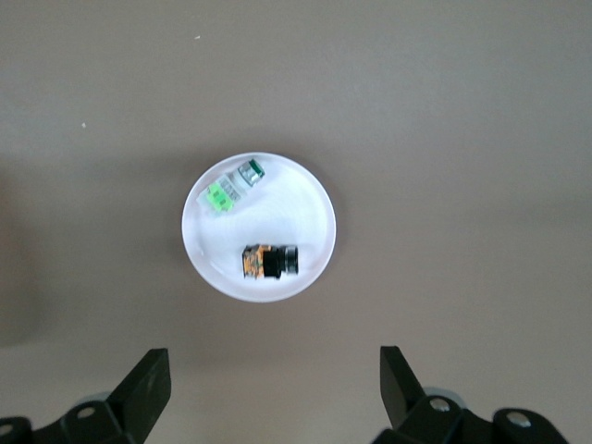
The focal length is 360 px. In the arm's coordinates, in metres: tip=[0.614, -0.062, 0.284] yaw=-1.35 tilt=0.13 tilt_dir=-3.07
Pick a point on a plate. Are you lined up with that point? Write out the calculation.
Plate: pixel (287, 210)
Where the gripper would land: (291, 215)
Offset right in the picture: about -0.005 m
Offset up in the picture: about 0.006 m
Picture right, in the arm's axes = (cos(yaw), sin(yaw)) = (cos(-1.35), sin(-1.35)) = (0.219, -0.976)
Picture up, in the arm's axes = (-sin(yaw), cos(yaw)) = (0.976, 0.219)
Move = offset right * picture right + offset up * picture up = -0.005 * (0.219, -0.976) + 0.006 * (0.976, 0.219) = (0.005, 0.006) m
Goal = tip + move = (0.614, -0.062) + (0.005, 0.006) = (0.619, -0.056) m
Distance to move = sqrt(0.005^2 + 0.006^2) = 0.008 m
Lined up (within 0.02 m)? 0.008 < 0.02, so yes
